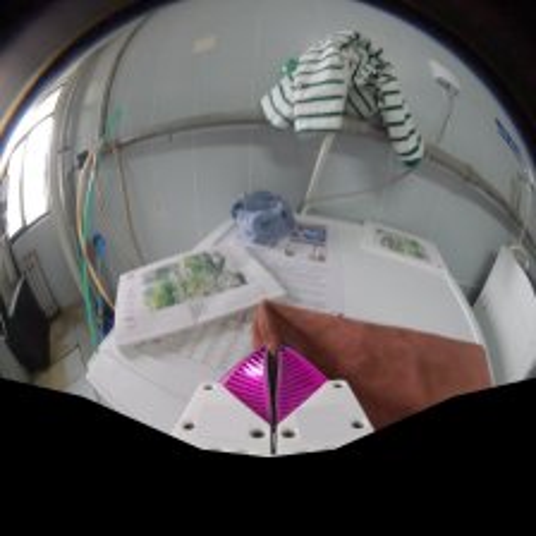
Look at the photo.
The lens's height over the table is 198mm.
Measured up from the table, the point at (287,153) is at 169mm.
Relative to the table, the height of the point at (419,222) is 51mm.
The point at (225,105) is 325mm above the table.
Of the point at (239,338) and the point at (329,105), the point at (329,105) is higher.
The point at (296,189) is 66mm above the table.
